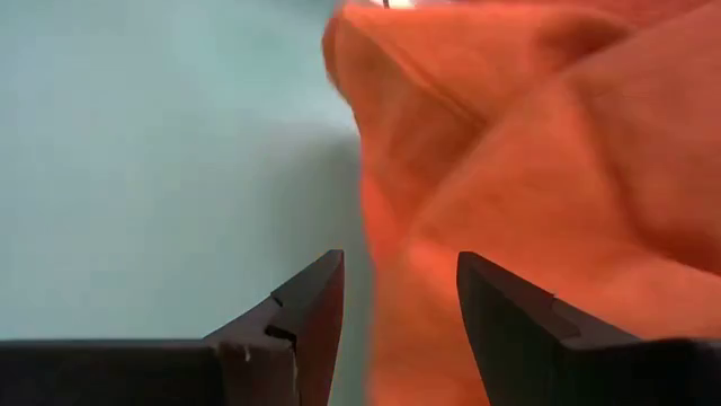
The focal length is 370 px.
### At what distance from the camera does the spot at pixel 86,361 appear? (in cm)
3.4 cm

### Give me the depth of the spot at pixel 544,228. (in cm)
14.8 cm

### From where this photo was taken, how far away is the spot at pixel 337,314? (in cm)
9.5 cm

